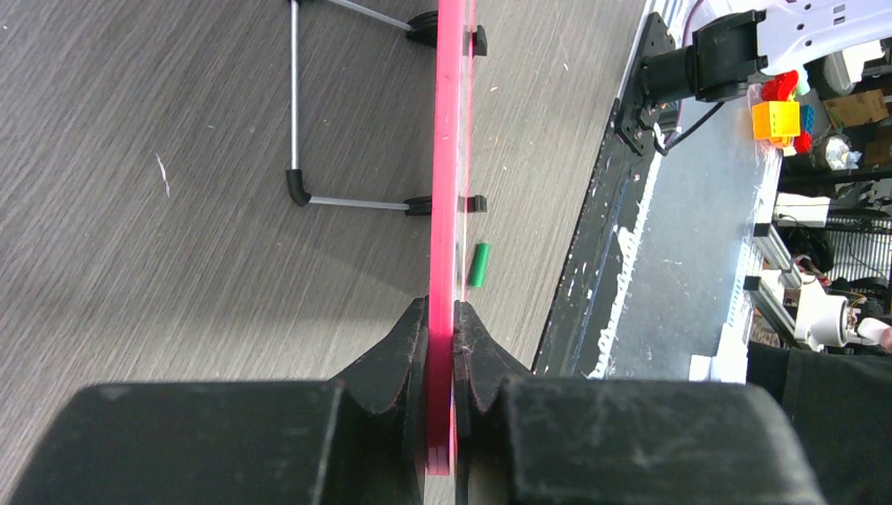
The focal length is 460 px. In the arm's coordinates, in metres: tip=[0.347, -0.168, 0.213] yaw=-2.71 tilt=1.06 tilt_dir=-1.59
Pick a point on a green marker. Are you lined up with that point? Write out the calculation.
Green marker: at (481, 255)
Where the gripper would land if lowered vertically: (264, 288)
Offset right in the image ≈ 0.195 m
Offset up in the image ≈ 0.026 m
Image right, in the arm's axes = (cos(yaw), sin(yaw)) = (cos(-2.71), sin(-2.71)) = (-0.908, -0.418)
Image up, in the arm's axes = (-sin(yaw), cos(yaw)) = (0.418, -0.908)
Move = offset right · image right + offset up · image up = 0.195 · (-0.908, -0.418) + 0.026 · (0.418, -0.908) = (-0.166, -0.105) m
New position = tip + move = (0.347, -0.168) + (-0.166, -0.105) = (0.181, -0.273) m
Length of the move = √((-0.166)² + (-0.105)²) = 0.196 m
Lined up (within 0.02 m)? 0.196 ≥ 0.02, so no
